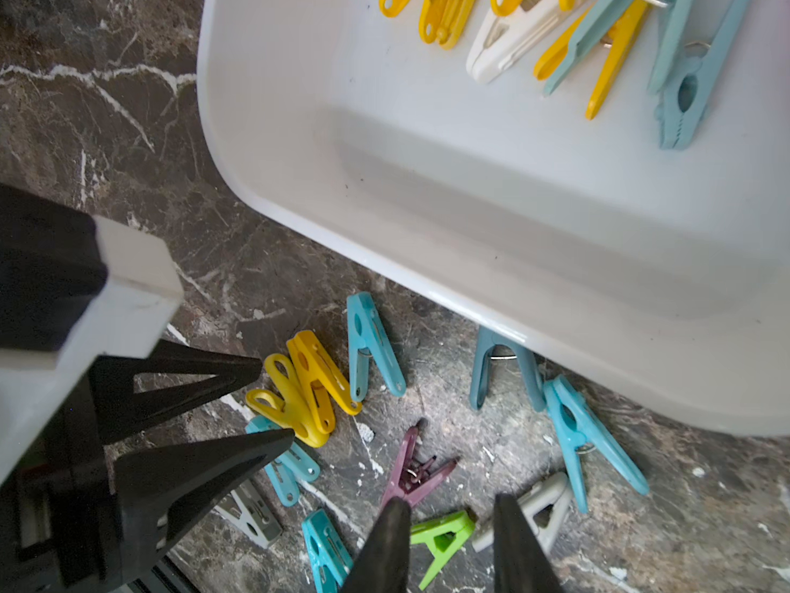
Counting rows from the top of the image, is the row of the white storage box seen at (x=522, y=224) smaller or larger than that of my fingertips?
The row number is smaller for the white storage box seen at (x=522, y=224).
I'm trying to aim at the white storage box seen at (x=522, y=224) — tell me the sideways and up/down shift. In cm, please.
I'd say 3 cm to the right and 5 cm up.
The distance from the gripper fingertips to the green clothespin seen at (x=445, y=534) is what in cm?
approx 12 cm
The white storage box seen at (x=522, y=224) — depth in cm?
16 cm, roughly.
